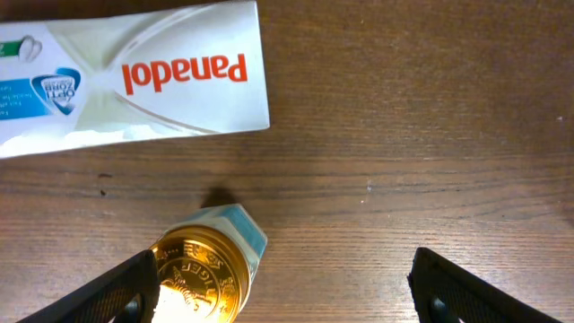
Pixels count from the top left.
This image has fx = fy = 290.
**Question:** Estimate how far the white Panadol box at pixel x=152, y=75 sits to the left or right of the gripper tips.
Options: 5 cm to the right | 5 cm to the left
**Answer:** 5 cm to the left

**Question:** Estimate how far the small gold-lidded jar sits to the left or right of the gripper tips.
Options: 3 cm to the right | 3 cm to the left
**Answer:** 3 cm to the left

**Question:** What's the approach distance from the fingertips to the white Panadol box in centimeters?
**Answer:** 5 cm

